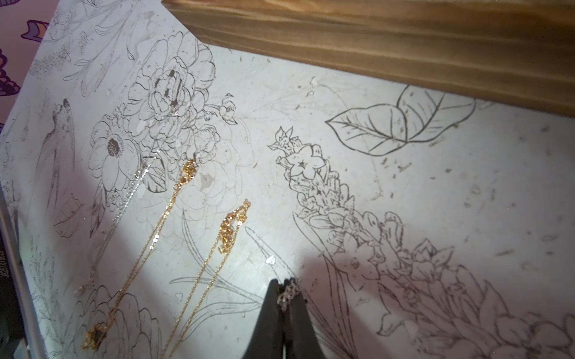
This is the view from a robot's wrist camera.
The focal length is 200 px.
measured depth of the point at (70, 160) (metres)	0.232
the point at (79, 123) z distance from camera (metres)	0.236
proximity winner the point at (486, 53) vs the point at (159, 209)	point at (486, 53)
the point at (486, 53) to the point at (159, 209) straight line (metres)	0.199
the point at (161, 73) depth estimate (metres)	0.186
